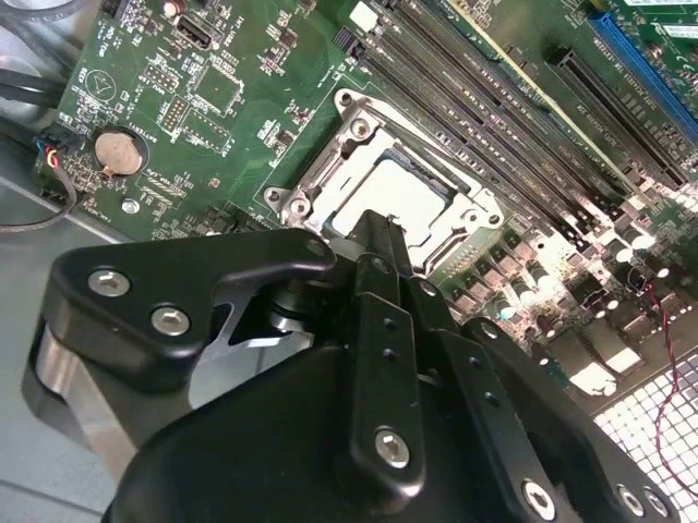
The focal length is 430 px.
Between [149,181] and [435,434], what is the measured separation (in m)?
0.183

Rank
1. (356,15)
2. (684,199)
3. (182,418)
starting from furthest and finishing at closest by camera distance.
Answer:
(684,199), (356,15), (182,418)

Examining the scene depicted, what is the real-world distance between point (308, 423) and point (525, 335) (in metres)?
0.225

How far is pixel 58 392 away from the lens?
0.074m

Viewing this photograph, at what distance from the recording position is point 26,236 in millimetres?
184

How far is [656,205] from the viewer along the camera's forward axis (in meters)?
0.218

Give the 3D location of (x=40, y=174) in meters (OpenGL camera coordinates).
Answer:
(-0.145, 0.040, -0.202)

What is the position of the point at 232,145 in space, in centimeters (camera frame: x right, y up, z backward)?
(-5.3, 5.2, -19.8)

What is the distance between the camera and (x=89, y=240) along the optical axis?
206mm

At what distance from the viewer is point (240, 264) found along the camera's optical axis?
0.092 m

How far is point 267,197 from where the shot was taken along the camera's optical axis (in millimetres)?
210

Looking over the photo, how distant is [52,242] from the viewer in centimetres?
19.1

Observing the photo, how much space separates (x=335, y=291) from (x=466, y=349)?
0.118ft

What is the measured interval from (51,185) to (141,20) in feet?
0.296

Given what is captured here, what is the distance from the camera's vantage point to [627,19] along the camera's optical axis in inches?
6.08

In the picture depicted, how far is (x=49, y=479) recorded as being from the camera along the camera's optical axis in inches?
5.08

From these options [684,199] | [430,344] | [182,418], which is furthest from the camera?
[684,199]

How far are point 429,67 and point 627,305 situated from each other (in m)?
0.178

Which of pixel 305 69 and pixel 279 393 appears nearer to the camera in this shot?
pixel 279 393

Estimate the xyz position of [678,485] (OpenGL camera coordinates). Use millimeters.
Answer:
(152, -104, -196)

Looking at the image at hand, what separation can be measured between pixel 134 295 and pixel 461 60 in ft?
0.532

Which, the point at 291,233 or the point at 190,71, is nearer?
the point at 291,233

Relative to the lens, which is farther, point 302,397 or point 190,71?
point 190,71
